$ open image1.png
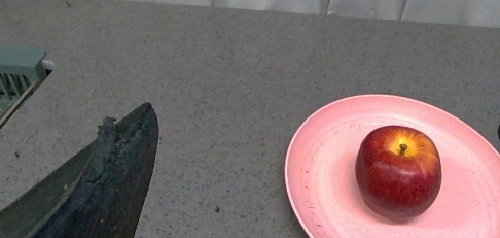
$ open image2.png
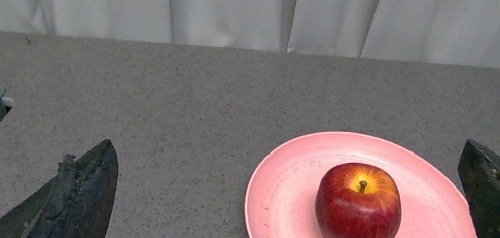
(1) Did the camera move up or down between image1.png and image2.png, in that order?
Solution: Up
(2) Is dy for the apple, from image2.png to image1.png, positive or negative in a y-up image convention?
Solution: Positive
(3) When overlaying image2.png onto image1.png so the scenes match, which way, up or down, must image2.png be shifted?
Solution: Up
